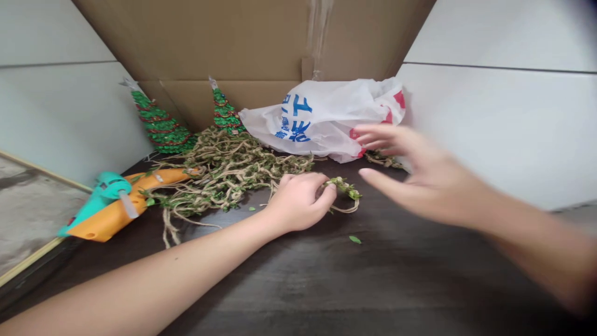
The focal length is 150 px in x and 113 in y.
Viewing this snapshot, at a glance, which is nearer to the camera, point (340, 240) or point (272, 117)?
point (340, 240)

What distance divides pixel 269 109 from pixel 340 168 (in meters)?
0.226

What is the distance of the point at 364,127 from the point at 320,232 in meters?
0.195

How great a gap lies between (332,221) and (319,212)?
6.5 cm

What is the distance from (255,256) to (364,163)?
328 mm

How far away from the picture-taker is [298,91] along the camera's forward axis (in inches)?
9.36

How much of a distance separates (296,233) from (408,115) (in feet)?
1.194

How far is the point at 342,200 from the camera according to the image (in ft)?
0.884

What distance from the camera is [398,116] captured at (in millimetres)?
271

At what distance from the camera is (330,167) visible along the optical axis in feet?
1.154

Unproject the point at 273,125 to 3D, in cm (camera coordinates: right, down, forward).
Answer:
(-3.8, -11.3, 28.9)

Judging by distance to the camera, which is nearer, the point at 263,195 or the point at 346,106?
the point at 346,106

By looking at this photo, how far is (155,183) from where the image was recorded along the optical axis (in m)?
0.271

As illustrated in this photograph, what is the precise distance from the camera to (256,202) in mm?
268

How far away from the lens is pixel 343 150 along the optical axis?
31.4 centimetres

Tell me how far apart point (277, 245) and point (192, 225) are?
0.455ft

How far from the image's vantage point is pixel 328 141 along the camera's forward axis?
0.316m

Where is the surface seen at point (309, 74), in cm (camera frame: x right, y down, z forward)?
(3.9, -28.9, 34.3)

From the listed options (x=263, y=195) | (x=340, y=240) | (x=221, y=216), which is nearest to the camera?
(x=340, y=240)

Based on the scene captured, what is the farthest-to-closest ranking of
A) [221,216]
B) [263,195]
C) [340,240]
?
[263,195] → [221,216] → [340,240]

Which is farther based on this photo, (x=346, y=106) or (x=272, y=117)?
(x=272, y=117)

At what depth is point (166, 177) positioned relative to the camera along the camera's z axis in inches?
10.91

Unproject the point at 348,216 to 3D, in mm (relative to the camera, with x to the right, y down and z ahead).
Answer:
(90, 102, 242)
